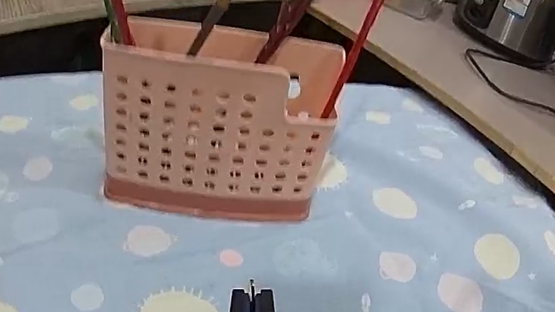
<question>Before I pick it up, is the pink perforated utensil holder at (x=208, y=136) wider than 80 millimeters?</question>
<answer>yes</answer>
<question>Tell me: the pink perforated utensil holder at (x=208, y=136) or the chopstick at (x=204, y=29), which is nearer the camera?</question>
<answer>Looking at the pink perforated utensil holder at (x=208, y=136) and the chopstick at (x=204, y=29), the camera sits closer to the chopstick.</answer>
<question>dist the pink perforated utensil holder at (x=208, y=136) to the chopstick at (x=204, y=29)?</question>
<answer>A straight line from the pink perforated utensil holder at (x=208, y=136) to the chopstick at (x=204, y=29) would be 8.9 centimeters long.</answer>
